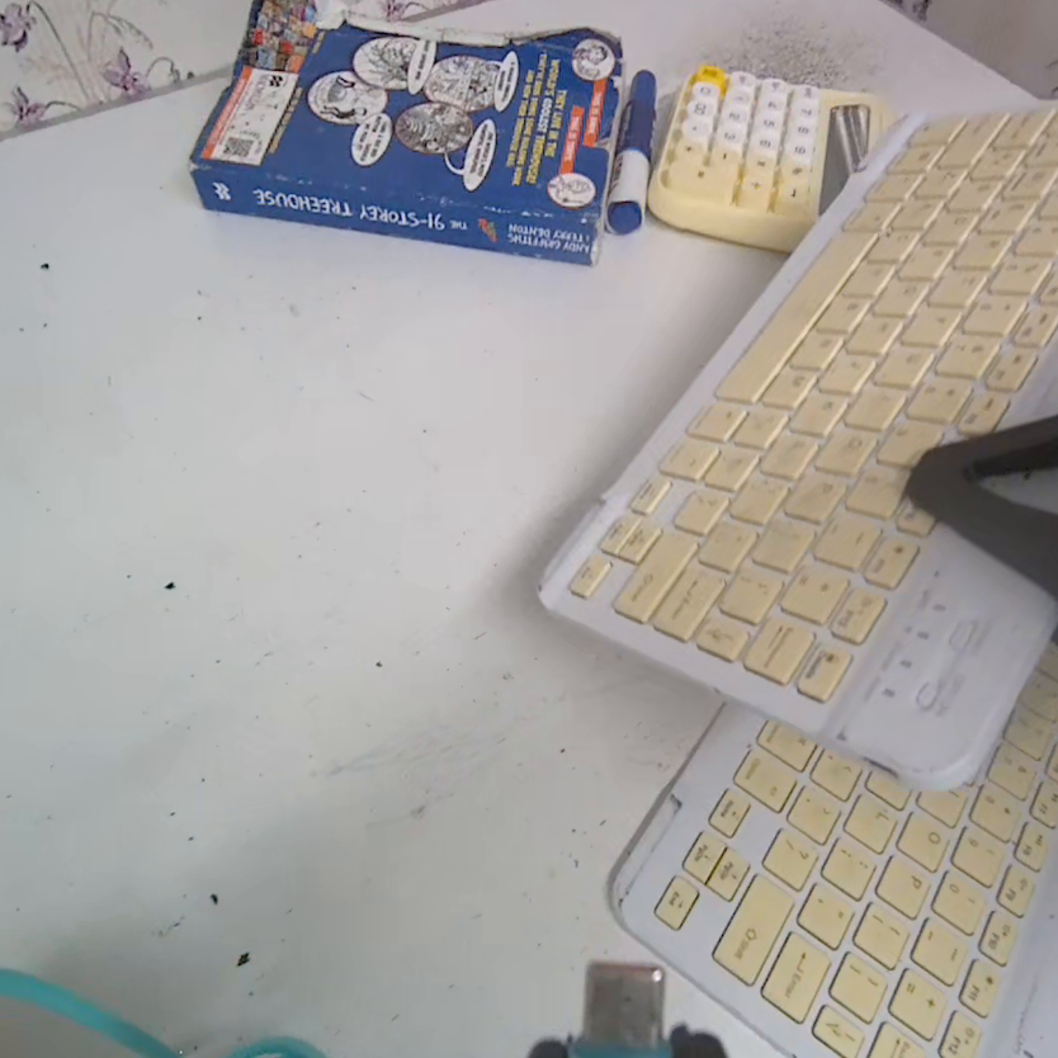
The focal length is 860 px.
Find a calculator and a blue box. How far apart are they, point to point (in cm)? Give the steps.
Calculator: at (766, 146), depth ≈ 45.0 cm
Blue box: at (404, 130), depth ≈ 42.7 cm
Gap in the image plane ≈ 18.5 cm
Depth gap = 45.0 - 42.7 = 2.3 cm
Straight-line distance = √(gap in the image plane² + depth gap²) = √(18.5² + 2.3²) = 18.6 cm
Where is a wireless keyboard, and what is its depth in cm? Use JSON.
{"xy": [1020, 263], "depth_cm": 27.1}
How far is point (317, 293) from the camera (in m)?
0.40
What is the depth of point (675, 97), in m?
0.50
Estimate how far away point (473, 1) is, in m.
0.60
